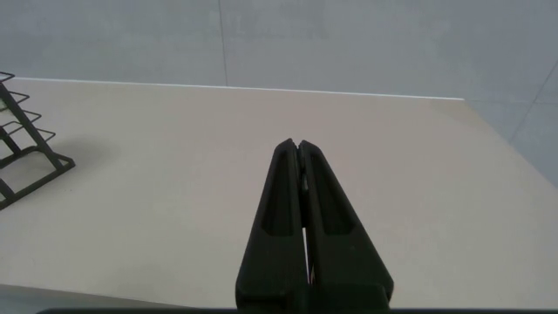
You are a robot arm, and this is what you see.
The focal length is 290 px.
The nearer to the camera, of the point at [212, 269] and the point at [462, 160], is the point at [212, 269].
In this image, the depth of the point at [81, 119] is roughly 547 mm.
In camera coordinates, the point at [375, 180] has a depth of 415 mm.
The point at [507, 172] has a depth from the camera of 426 mm.
The image puts the point at [105, 90] at a depth of 638 mm.
The point at [360, 154] sits 457 mm from the camera.
